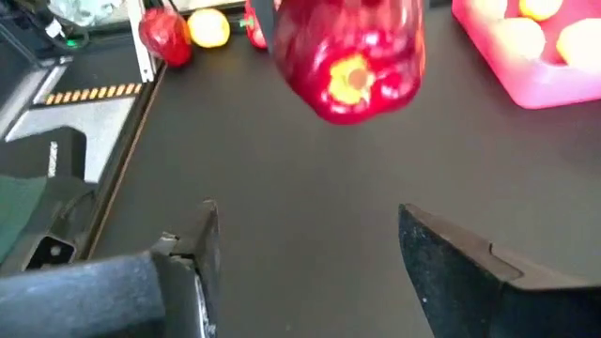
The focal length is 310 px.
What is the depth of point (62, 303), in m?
0.04
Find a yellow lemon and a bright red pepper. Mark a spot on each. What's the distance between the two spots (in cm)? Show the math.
Yellow lemon: pixel (208, 20), depth: about 49.9 cm
Bright red pepper: pixel (163, 29), depth: about 46.2 cm
Offset in the image plane: about 6.5 cm
Depth offset = 49.9 - 46.2 = 3.7 cm
Total distance = sqrt(offset in the image plane^2 + depth offset^2) = sqrt(6.5^2 + 3.7^2) = 7.5 cm
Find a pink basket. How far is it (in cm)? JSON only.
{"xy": [543, 84], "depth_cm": 32.9}
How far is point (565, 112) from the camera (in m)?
0.35
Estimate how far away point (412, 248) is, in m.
0.09
